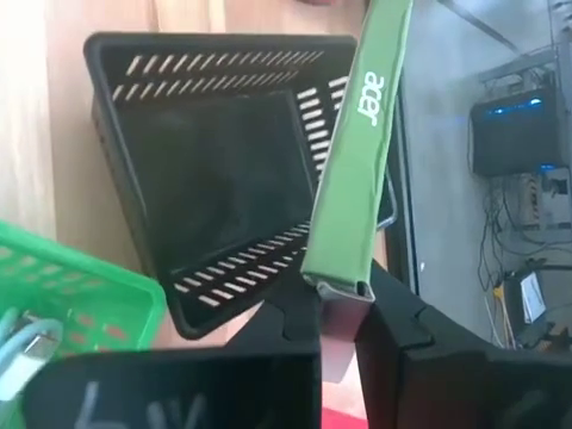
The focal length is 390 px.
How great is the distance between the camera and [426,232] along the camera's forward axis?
2.053 m

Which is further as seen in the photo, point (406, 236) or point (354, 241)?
point (406, 236)

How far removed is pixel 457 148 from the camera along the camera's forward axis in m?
2.406

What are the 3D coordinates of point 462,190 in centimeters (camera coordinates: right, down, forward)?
(111.7, -15.4, 240.8)

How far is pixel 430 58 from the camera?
7.436ft

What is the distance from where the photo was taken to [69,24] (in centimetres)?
17.0

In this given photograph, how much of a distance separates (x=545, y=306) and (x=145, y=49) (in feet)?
11.636

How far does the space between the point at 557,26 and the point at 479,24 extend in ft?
1.832

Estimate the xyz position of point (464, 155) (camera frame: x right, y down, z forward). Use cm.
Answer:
(115.3, -38.1, 246.6)

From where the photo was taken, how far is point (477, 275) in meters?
2.436

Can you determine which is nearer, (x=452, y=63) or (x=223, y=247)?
(x=223, y=247)

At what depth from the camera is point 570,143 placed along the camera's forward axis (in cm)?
237.6

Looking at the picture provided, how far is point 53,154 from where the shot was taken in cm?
16.3

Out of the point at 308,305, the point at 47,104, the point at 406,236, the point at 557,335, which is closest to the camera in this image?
the point at 308,305

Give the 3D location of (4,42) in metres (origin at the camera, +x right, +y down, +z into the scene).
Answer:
(-0.112, -0.068, 0.154)

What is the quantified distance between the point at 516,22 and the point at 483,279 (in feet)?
6.648

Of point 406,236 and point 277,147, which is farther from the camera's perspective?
point 406,236

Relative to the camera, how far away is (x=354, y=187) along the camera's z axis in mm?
90

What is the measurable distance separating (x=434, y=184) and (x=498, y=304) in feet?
3.516

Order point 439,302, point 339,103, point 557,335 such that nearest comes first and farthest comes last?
point 339,103 < point 439,302 < point 557,335

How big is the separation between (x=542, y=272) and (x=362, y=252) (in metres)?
3.413

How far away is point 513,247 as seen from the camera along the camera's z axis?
9.525 feet

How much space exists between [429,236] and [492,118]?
43.97 inches
